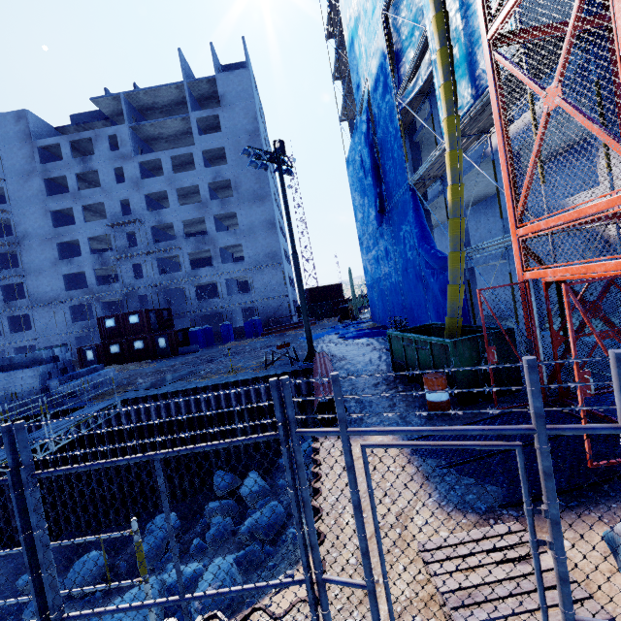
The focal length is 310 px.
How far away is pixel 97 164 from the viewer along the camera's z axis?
126 feet

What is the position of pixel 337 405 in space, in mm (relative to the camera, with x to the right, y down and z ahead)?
(183, 647, 2125)

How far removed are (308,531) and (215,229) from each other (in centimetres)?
4011

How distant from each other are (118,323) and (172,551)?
3415 centimetres

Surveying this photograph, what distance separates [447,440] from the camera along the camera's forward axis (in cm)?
618

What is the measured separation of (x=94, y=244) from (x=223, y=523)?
45.9m

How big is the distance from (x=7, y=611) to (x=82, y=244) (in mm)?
37000

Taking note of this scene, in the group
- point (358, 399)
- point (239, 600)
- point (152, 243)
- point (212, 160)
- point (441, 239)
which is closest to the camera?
point (239, 600)

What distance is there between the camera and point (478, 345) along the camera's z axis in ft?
25.5

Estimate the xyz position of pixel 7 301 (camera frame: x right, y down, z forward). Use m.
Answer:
(-39.12, -1.19, 40.06)

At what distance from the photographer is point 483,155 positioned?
40.0ft

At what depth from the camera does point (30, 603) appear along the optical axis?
12.0 m

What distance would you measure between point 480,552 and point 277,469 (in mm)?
12662

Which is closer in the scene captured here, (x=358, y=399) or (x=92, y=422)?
(x=358, y=399)

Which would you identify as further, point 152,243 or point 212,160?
point 212,160

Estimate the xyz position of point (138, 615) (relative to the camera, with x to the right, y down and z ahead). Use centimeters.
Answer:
(-351, 623, 634)

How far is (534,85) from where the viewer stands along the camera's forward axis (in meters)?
5.41

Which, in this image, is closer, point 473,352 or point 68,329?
point 473,352

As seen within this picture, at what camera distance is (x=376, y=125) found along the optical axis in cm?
1838

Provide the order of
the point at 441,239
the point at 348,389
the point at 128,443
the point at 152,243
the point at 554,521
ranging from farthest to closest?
the point at 152,243 → the point at 441,239 → the point at 348,389 → the point at 128,443 → the point at 554,521

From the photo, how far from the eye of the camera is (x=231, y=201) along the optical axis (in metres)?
38.5

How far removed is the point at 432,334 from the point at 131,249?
39.2 metres

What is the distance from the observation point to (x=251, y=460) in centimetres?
1523
